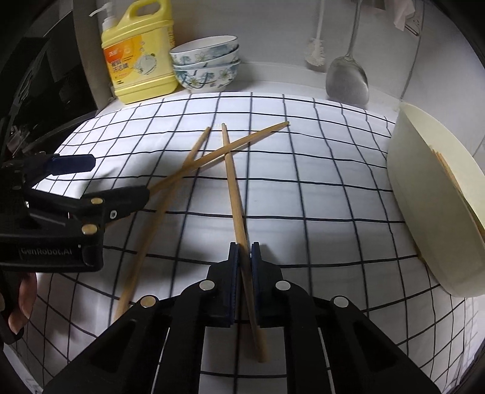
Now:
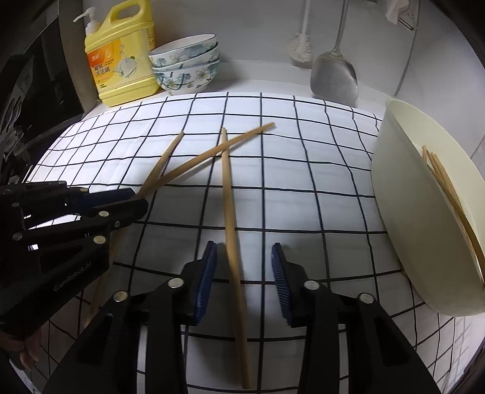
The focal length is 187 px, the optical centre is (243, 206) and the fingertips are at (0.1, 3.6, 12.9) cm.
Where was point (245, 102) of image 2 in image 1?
[269, 102]
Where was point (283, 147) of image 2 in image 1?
[309, 145]
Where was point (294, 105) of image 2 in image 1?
[315, 107]
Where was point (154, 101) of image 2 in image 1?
[177, 98]
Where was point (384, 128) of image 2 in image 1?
[399, 131]
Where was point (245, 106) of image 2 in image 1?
[269, 106]
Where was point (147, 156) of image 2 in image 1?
[177, 150]
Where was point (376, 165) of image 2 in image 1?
[393, 163]
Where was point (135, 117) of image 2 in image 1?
[158, 113]
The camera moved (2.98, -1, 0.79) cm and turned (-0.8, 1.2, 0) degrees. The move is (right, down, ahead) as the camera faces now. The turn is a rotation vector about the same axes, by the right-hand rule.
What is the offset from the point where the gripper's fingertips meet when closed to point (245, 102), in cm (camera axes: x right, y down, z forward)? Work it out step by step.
Same point in image 1: (269, 102)
Lens distortion: too large to triangulate
Depth ≈ 22.7 cm
Right of the camera ≈ 0.3 cm
Down from the camera ≈ -14.3 cm
Offset = (right, down, depth) − fingertips = (0.3, -14.3, 22.7) − (0.1, 3.6, 12.9) = (0.2, -17.9, 9.8) cm
If I closed now, would that point be between the fingertips? no
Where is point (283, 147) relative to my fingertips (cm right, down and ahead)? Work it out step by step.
Same point in image 1: (309, 145)
Lens distortion: too large to triangulate
Depth ≈ 19.0 cm
Right of the camera ≈ 4.3 cm
Down from the camera ≈ -6.3 cm
Offset = (right, down, depth) − fingertips = (4.3, -6.3, 19.0) − (0.1, 3.6, 12.9) = (4.2, -9.9, 6.1) cm
If I closed now, would that point be between the fingertips? no
